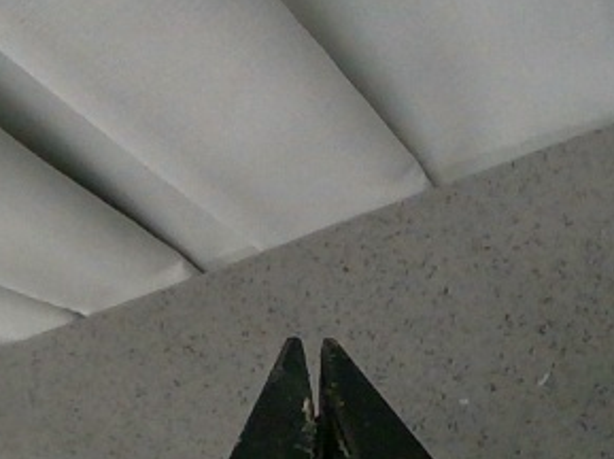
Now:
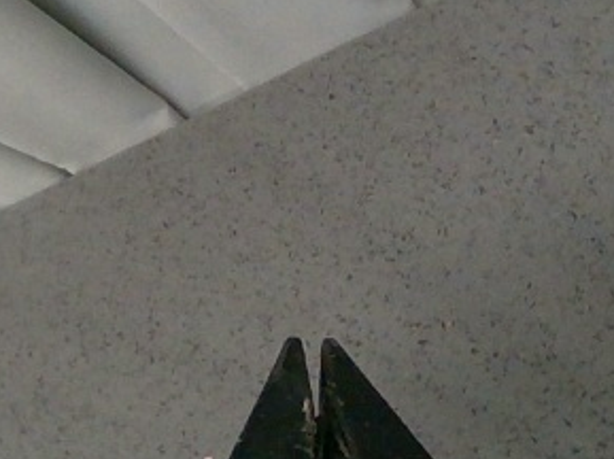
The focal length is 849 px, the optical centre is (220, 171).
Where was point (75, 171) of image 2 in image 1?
[87, 313]
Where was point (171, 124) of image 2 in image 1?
[185, 277]
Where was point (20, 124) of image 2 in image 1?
[36, 277]
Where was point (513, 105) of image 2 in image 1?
[524, 301]
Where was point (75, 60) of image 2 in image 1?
[94, 221]
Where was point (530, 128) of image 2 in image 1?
[540, 328]
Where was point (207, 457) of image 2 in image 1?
out of view
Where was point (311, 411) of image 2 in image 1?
on the gripper
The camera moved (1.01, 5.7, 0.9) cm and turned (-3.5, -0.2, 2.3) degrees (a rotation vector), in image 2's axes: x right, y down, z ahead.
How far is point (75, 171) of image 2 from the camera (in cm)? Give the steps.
Match in image 1: (87, 313)
Lens distortion: small
Corrected for the turn = (87, 313) rotated by (3.5, 0.2, -2.3) degrees = (96, 265)
Disparity in y = 265 - 171 = 94 px
Pixels from centre = 265 - 171 = 94 px
Depth = (focal length · move down - pixels from centre · move ahead) / disparity = (849 · 5.7 - 94 · 0.9) / 94 = (4839.3 - 84.6) / 94 = 4754.7 / 94 = 50.6 cm
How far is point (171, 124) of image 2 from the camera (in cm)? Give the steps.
Match in image 1: (185, 277)
Lens distortion: small
Corrected for the turn = (185, 277) rotated by (3.5, 0.2, -2.3) degrees = (191, 226)
Disparity in y = 226 - 124 = 102 px
Pixels from centre = 226 - 171 = 55 px
Depth = (focal length · move down - pixels from centre · move ahead) / disparity = (849 · 5.7 - 55 · 0.9) / 102 = (4839.3 - 49.5) / 102 = 4789.8 / 102 = 47.0 cm
